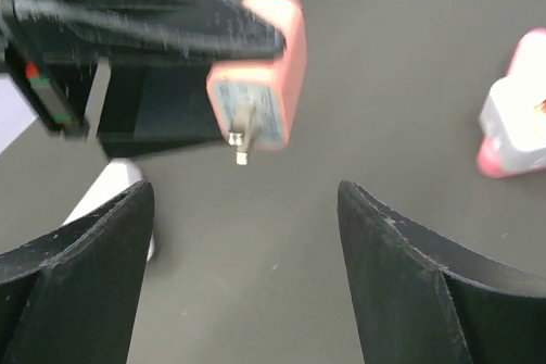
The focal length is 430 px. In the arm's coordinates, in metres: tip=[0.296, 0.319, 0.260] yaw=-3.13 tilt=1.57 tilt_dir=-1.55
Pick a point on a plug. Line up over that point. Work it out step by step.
Plug: at (258, 85)
Where the gripper would land: (345, 351)
Gap right in the picture ~ 0.013 m (measured parallel to the ground, though from here the point appears left of the landing spot)
Gap up in the picture ~ 0.022 m
Picture right, in the arm's axes = (cos(yaw), sin(yaw)) = (cos(-3.13), sin(-3.13)) = (-1.000, -0.012)
Picture up, in the arm's axes = (-sin(yaw), cos(yaw)) = (0.012, -1.000)
Move = gap right * picture right + gap up * picture up = 0.013 * (-1.000, -0.012) + 0.022 * (0.012, -1.000) = (-0.013, -0.022) m
Target = tip + move = (0.296, 0.319) + (-0.013, -0.022) = (0.283, 0.297) m
Distance to move = sqrt((-0.013)**2 + (-0.022)**2) = 0.026 m
Lined up before moving (within 0.02 m)? 0.026 >= 0.02, so no
